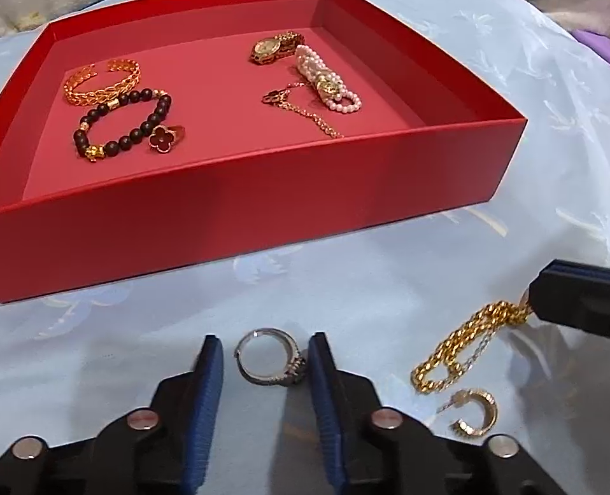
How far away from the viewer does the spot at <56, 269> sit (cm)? 12.5 cm
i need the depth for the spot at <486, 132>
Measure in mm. 144 mm
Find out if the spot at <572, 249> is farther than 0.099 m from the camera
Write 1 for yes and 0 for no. 1
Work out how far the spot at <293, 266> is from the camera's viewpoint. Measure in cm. 15.2 cm
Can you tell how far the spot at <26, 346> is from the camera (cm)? 11.7 cm
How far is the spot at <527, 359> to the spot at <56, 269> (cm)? 18.2 cm
